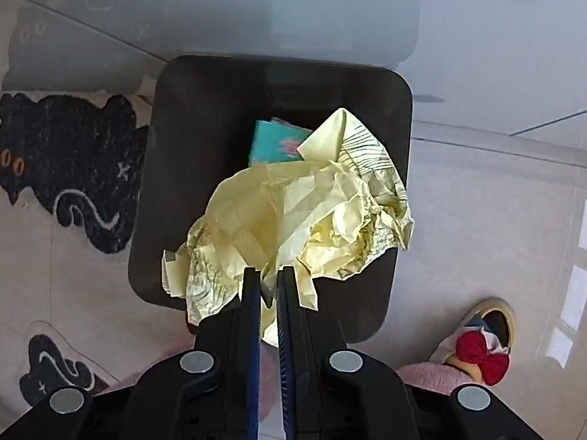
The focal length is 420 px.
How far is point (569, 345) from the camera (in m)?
0.54
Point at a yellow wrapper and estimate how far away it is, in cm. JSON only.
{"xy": [326, 213], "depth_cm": 12.3}
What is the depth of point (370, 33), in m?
0.22
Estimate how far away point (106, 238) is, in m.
0.79
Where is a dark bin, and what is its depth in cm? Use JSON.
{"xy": [210, 101], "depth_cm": 34.0}
